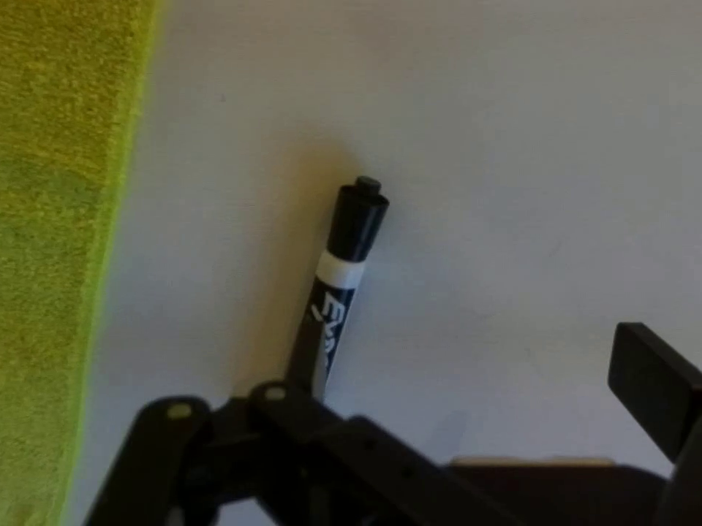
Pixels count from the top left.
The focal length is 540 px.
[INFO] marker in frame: YES
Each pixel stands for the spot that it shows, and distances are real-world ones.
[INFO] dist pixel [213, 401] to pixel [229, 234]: 84 millimetres
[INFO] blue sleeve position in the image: not found
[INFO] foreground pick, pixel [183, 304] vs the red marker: not in view
